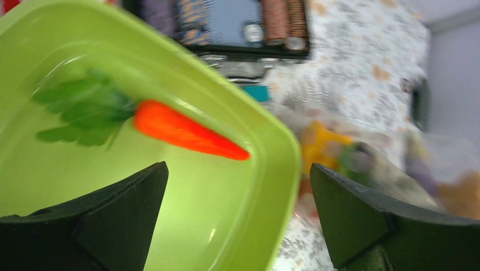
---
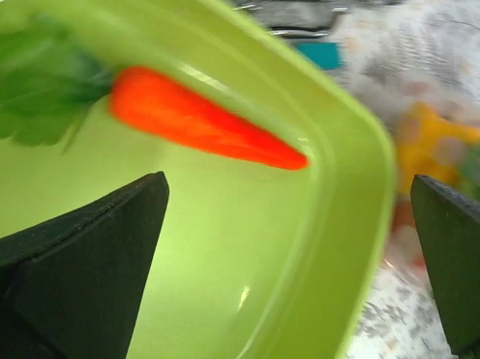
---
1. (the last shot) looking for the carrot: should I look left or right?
left
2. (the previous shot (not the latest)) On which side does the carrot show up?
left
